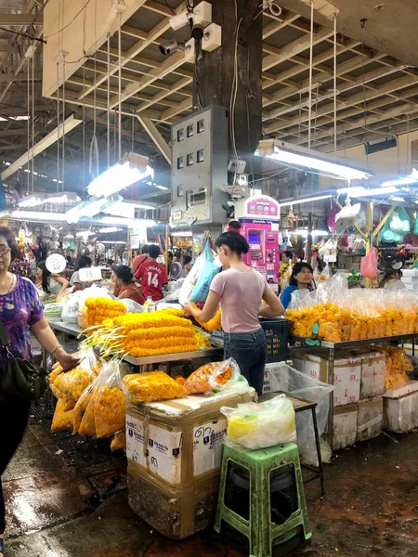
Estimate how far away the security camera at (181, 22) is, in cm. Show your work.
Endpoints: (169, 25), (191, 14)
Real size: about 28.9 cm
Size in pixels = sqrt((191 - 169)^2 + (25 - 14)^2) = 25 px
Focal length: about 450 px
Distance = focal length * real size / size in pixels = 450 * 28.9 / 25 = 520.2 cm
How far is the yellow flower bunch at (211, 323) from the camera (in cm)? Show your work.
Endpoints: (200, 325), (220, 310)
Real size: about 22.8 cm
Size in pixels = sqrt((220 - 200)^2 + (325 - 310)^2) = 25 px
Distance = focal length * real size / size in pixels = 450 * 22.8 / 25 = 410.4 cm
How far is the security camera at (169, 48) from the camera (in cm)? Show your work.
Endpoints: (159, 51), (177, 44)
Real size: about 25.3 cm
Size in pixels = sqrt((177 - 159)^2 + (51 - 44)^2) = 19 px
Distance = focal length * real size / size in pixels = 450 * 25.3 / 19 = 599.2 cm
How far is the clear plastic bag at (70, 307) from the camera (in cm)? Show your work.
Endpoints: (72, 293), (68, 323)
Real size: about 34.0 cm
Size in pixels = sqrt((72 - 68)^2 + (323 - 293)^2) = 30 px
Distance = focal length * real size / size in pixels = 450 * 34.0 / 30 = 510.0 cm
